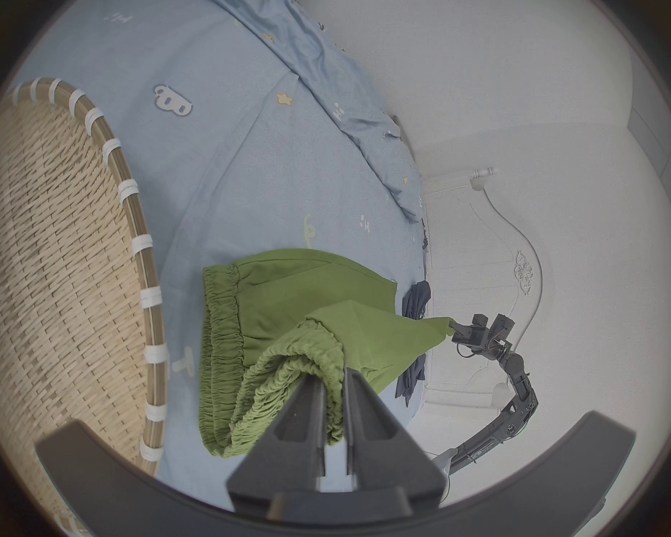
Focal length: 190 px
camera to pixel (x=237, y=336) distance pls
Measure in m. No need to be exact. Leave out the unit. 0.15
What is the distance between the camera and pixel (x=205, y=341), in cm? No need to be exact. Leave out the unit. 14
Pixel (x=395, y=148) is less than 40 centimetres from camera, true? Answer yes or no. no
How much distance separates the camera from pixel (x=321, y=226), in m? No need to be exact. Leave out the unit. 0.30
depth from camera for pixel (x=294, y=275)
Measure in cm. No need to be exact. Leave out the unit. 23
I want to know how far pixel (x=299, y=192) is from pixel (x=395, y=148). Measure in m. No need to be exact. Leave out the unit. 0.52
